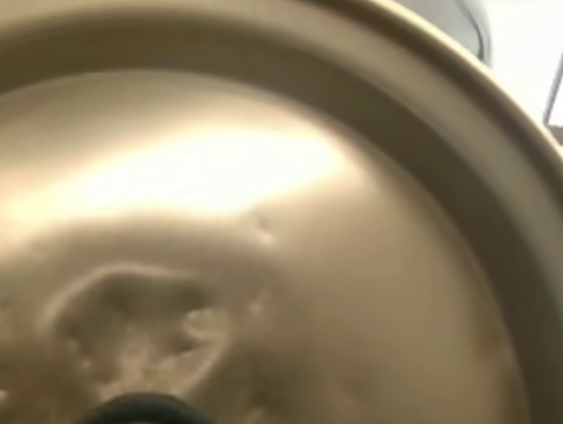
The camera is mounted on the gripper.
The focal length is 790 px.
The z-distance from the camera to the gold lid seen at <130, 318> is 0.143 metres.
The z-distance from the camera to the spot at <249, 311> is 0.145 metres.
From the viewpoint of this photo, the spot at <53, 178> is 0.144 metres away.
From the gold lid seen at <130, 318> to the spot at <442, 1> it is 2.422 metres.
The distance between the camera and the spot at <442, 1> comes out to 2.427 metres.
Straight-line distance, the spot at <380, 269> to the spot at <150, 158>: 0.047 metres.
